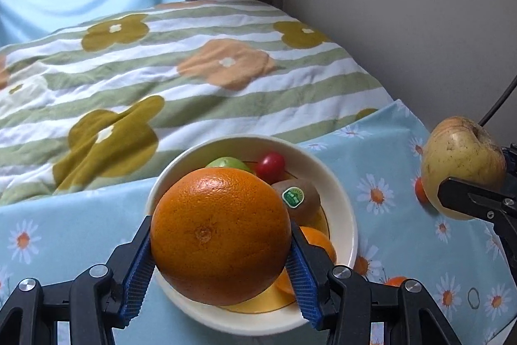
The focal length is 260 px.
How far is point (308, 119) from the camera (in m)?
0.60
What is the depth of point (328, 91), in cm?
65.2
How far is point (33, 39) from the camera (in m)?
1.00
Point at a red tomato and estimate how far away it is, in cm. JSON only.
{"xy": [270, 169], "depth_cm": 26.0}
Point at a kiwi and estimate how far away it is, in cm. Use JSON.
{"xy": [300, 197], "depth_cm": 22.4}
